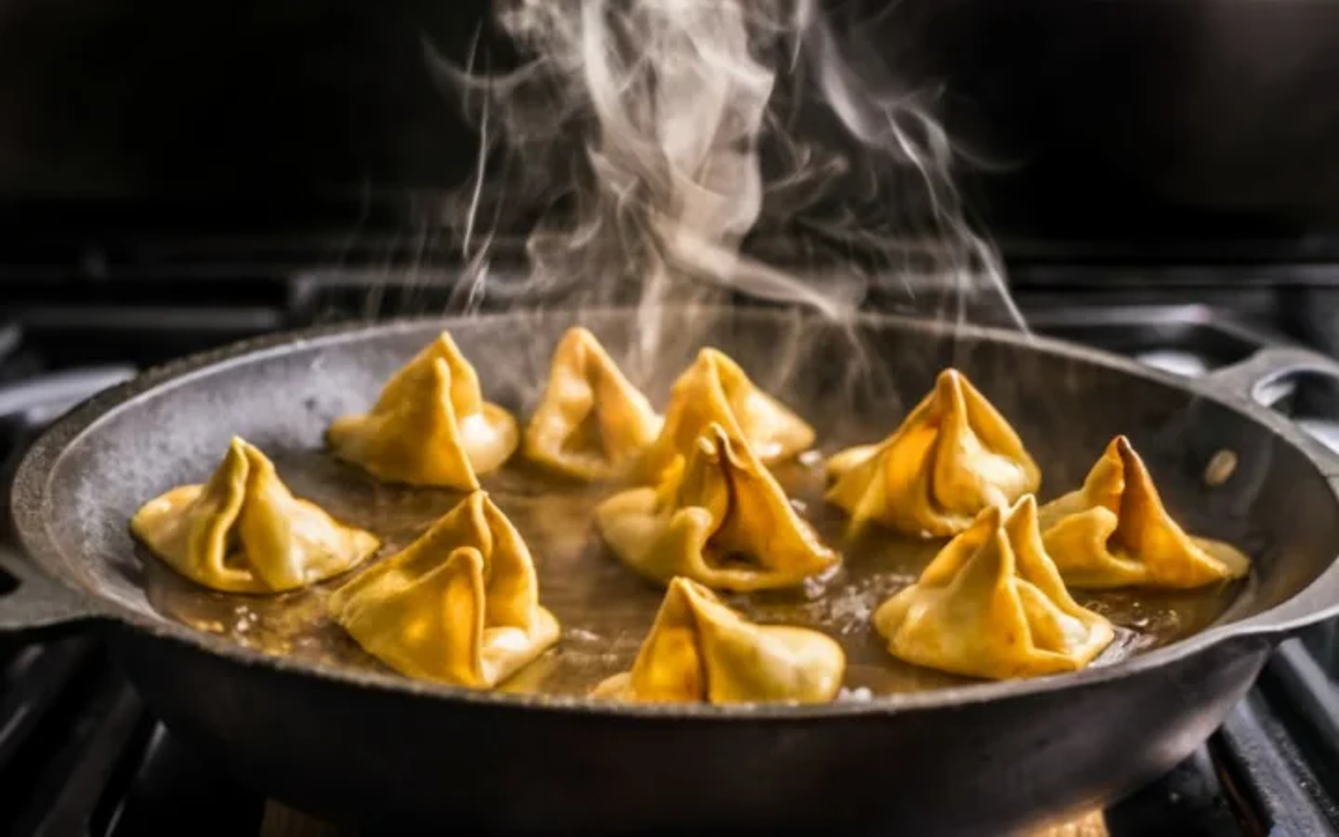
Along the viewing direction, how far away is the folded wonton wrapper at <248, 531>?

About 59.0 centimetres.

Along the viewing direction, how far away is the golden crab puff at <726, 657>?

About 51.8 centimetres.

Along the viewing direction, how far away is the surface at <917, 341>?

About 70.0 centimetres.

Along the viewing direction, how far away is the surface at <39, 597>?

About 48.2 centimetres.

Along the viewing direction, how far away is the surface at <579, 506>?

About 65.0 centimetres.

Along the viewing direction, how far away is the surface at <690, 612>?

About 51.9 centimetres.

